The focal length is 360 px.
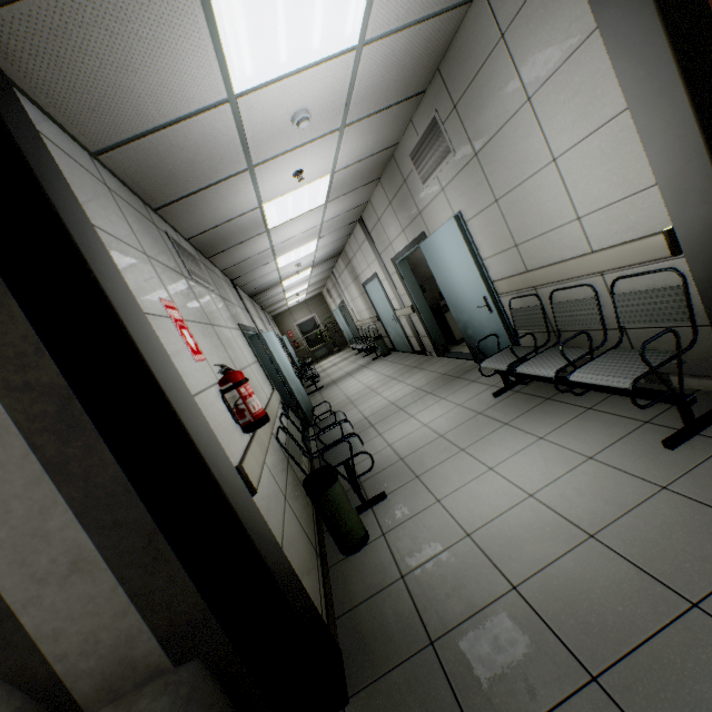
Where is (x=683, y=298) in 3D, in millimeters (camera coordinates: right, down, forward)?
(2069, -362, 2248)

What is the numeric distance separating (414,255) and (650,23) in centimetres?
593

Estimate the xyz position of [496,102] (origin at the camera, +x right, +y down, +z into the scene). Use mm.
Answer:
(1177, -2116, 2977)

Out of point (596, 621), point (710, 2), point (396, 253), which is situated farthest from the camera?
point (396, 253)

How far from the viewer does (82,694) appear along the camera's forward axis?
59.8 inches

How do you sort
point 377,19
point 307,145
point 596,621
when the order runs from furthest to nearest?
point 307,145, point 377,19, point 596,621

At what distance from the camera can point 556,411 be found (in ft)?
10.5

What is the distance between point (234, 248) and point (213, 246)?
55 centimetres

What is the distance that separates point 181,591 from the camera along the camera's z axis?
1.57 metres

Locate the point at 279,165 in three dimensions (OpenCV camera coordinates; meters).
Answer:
(-0.78, -1.96, 3.65)

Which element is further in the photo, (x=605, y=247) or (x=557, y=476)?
(x=605, y=247)

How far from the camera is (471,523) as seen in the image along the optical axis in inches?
94.9

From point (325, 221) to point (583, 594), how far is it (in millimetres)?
6268

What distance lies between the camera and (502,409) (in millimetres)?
3740

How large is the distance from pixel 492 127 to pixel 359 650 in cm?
399

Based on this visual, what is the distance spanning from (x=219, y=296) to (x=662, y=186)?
173 inches

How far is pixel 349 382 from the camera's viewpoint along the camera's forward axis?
30.8 feet

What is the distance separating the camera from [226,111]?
2.53 m

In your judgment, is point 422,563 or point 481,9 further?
point 481,9

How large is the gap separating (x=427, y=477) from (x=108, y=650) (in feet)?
7.87

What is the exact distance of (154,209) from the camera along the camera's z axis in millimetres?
3311

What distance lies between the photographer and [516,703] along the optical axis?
138 cm
